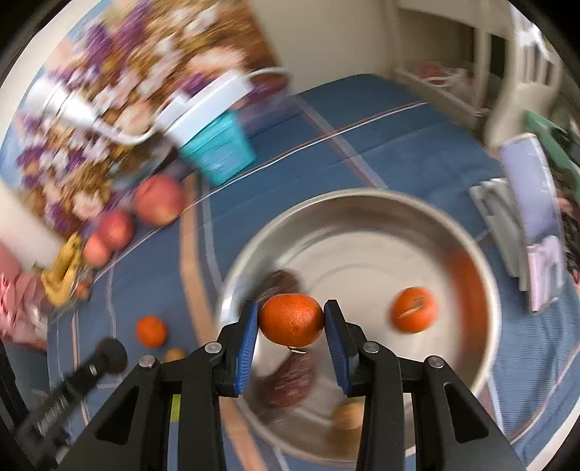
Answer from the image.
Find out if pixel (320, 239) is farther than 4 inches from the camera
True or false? True
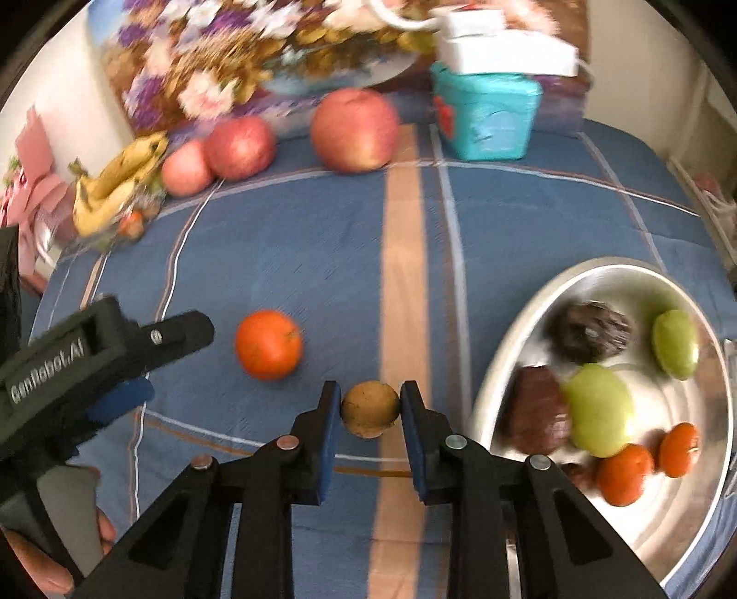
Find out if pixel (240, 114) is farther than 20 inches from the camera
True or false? False
